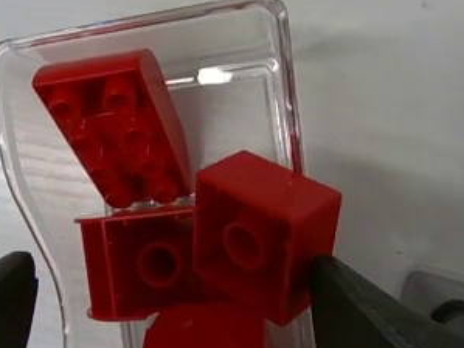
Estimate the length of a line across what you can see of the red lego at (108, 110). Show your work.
Actual size ≈ 4.3 cm
Opposite edges: (90, 60), (141, 200)
Size in the image = sqrt((141 - 90)^2 + (200 - 60)^2) = 149 px
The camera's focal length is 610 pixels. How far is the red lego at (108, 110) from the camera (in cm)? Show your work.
Distance = focal length * actual size / size in the image = 610 * 4.3 / 149 = 17.6 cm
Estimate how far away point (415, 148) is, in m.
0.20
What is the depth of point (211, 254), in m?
0.16
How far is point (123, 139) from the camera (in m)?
0.17
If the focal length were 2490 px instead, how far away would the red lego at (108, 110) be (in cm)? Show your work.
Distance = focal length * actual size / size in the image = 2490 * 4.3 / 149 = 71.9 cm
